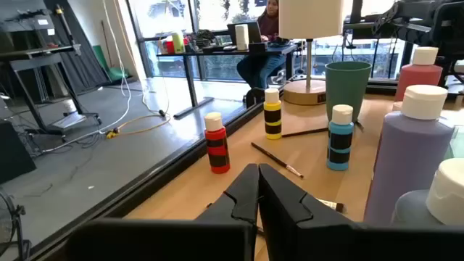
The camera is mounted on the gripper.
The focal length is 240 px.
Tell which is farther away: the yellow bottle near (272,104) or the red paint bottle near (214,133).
The yellow bottle
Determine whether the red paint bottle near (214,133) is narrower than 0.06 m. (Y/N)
Y
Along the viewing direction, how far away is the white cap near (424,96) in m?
Around 0.182 m
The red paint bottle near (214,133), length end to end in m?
Around 0.104 m
